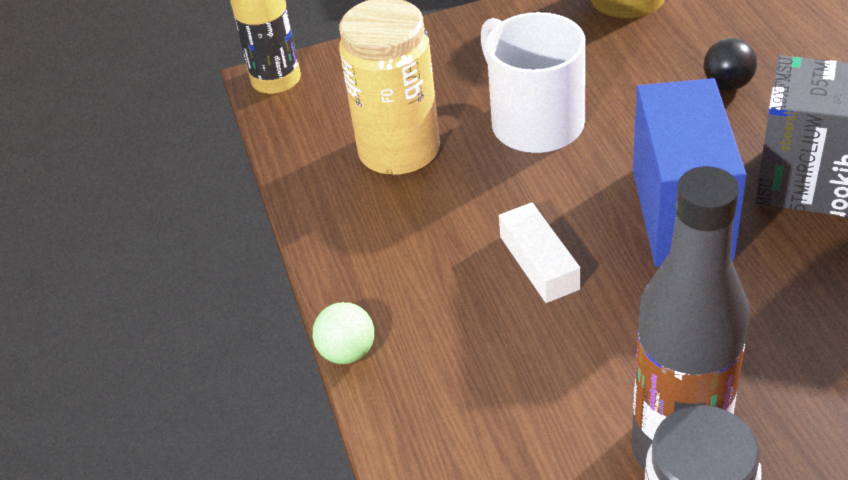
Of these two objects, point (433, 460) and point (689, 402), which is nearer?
point (689, 402)

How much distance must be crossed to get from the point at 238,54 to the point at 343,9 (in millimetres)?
223

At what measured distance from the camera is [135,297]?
1.753 metres

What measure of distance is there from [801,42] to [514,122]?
0.282 m

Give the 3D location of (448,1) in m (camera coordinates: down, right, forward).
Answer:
(-0.451, 0.046, 2.209)

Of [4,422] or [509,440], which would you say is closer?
[509,440]

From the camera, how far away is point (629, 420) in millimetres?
769

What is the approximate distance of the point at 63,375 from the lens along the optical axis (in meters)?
1.661

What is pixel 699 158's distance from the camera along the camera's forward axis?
2.656 feet

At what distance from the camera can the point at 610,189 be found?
92.0 centimetres

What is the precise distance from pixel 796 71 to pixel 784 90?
0.95 inches

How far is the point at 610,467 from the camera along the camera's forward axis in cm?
74.6

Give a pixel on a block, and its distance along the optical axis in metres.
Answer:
(539, 252), 0.849 metres

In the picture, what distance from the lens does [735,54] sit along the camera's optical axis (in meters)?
0.958

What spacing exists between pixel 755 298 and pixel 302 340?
935 mm

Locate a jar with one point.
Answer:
(390, 85)

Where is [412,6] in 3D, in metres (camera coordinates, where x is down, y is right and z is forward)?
(-0.178, -0.009, 0.889)

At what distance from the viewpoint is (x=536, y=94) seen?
914mm
